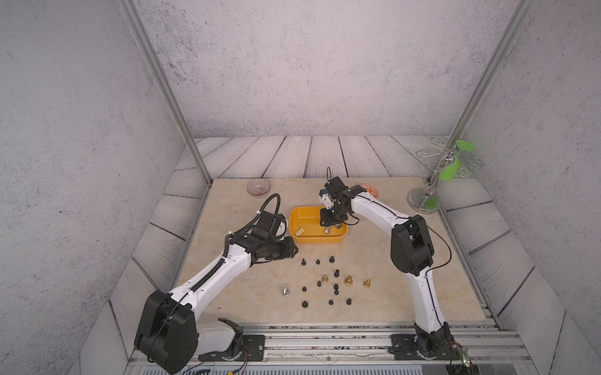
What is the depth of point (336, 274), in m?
0.897
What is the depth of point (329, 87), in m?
0.916
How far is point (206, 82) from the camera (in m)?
0.895
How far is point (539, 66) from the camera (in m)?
0.688
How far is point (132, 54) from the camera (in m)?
0.750
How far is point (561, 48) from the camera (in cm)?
62.6
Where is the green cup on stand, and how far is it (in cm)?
(448, 173), 101.8 cm
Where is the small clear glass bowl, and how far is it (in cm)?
(258, 187), 118.3 cm
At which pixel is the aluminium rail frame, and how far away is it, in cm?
(479, 348), 75.8 cm
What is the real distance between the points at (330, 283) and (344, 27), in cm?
88.3
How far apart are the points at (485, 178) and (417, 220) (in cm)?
53.7
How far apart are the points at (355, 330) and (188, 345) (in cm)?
56.5
